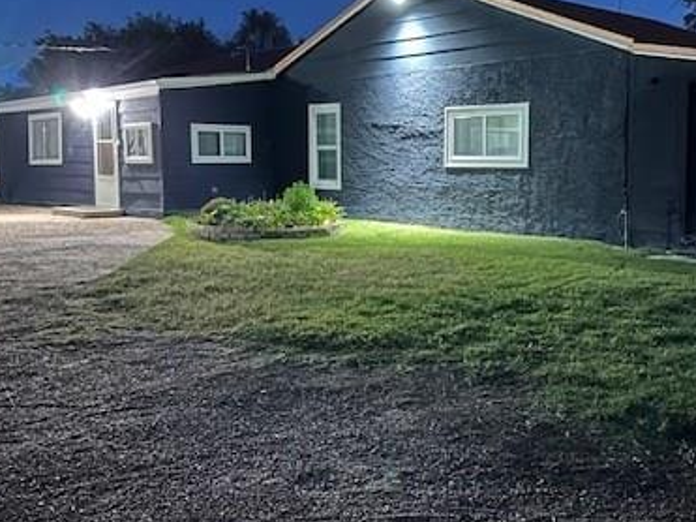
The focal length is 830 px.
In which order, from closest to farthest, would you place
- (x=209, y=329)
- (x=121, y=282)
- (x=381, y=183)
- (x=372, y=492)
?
(x=372, y=492)
(x=209, y=329)
(x=121, y=282)
(x=381, y=183)

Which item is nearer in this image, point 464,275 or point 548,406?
point 548,406

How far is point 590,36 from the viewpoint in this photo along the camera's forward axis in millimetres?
10592

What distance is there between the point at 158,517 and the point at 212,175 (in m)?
13.1

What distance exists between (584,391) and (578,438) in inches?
26.9

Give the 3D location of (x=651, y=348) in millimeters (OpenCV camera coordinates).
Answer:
(1974, 566, 5332)

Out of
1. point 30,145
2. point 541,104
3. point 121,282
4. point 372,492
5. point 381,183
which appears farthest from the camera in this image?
point 30,145

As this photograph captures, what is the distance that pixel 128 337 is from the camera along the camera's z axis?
5941 mm

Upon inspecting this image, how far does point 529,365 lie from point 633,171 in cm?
615

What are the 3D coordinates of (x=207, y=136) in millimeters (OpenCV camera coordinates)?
(-2637, -2356, 15784)

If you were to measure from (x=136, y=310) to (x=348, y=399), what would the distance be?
2.83 meters

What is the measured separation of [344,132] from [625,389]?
416 inches

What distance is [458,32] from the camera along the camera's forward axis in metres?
12.4

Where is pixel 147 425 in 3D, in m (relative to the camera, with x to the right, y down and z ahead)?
(-0.97, 0.79, 4.14)

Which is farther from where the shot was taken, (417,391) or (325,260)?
(325,260)

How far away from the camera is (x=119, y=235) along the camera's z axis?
12.4 meters

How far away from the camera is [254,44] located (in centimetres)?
4355

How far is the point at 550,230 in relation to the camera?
11.4 metres

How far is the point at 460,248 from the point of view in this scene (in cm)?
1020

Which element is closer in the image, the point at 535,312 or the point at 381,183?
the point at 535,312

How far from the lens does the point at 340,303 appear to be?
684cm

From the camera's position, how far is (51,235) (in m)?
12.5

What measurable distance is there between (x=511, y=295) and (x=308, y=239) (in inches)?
197
